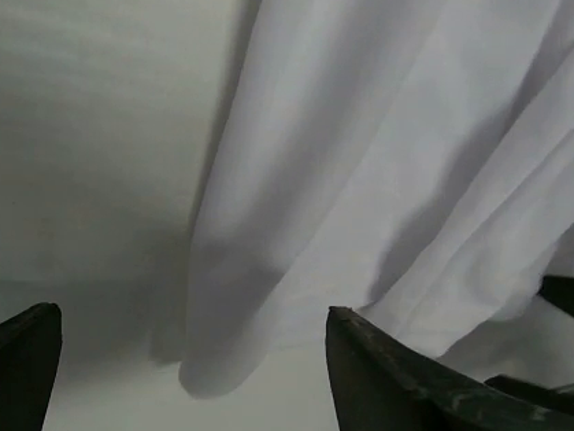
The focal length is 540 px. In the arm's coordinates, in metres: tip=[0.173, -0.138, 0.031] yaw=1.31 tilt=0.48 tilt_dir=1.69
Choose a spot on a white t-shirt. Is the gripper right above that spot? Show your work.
White t-shirt: pixel (440, 128)
Going straight down, the gripper lands at: (158, 264)
Error right in the image ≈ 0.102 m
Error up in the image ≈ 0.024 m
Image right, in the arm's axes = (cos(yaw), sin(yaw)) = (cos(1.31), sin(1.31)) = (0.258, 0.966)
Image up, in the arm's axes = (-sin(yaw), cos(yaw)) = (-0.966, 0.258)
Move = error right * image right + error up * image up = 0.102 * (0.258, 0.966) + 0.024 * (-0.966, 0.258) = (0.003, 0.105) m
Target = tip + move = (0.173, -0.138) + (0.003, 0.105) = (0.176, -0.033) m
Distance to move = sqrt(0.003^2 + 0.105^2) = 0.105 m
Lined up (within 0.02 m)? 0.105 >= 0.02, so no
